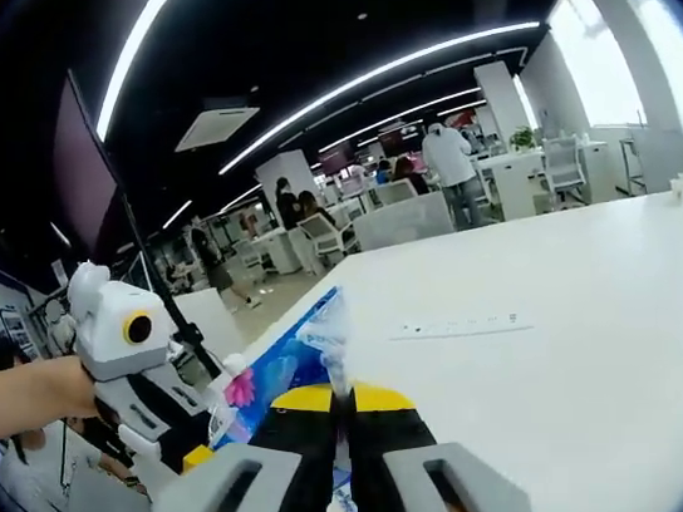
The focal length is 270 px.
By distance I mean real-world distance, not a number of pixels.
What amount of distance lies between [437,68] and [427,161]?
2999 millimetres

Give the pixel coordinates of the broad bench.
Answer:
[580, 311]

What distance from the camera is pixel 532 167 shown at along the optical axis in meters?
2.24

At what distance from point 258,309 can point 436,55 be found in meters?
5.01

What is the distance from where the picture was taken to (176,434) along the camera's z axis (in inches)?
4.70

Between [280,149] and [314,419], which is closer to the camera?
[314,419]

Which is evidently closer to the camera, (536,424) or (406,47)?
(536,424)

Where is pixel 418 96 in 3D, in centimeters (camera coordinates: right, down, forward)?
(154.4, -322.4, 445.4)

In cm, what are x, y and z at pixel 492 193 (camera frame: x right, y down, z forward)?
(170.1, -71.4, 258.2)

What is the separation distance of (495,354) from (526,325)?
0.294 ft

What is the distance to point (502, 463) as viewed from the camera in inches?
7.42

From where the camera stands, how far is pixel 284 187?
368.6 centimetres

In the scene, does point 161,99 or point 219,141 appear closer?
point 161,99

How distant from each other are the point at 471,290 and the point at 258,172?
16.564ft

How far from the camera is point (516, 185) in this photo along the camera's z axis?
2393 millimetres

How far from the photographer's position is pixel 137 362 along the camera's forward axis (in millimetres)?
144

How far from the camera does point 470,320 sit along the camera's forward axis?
1.553 feet

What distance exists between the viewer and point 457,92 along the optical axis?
13.910ft
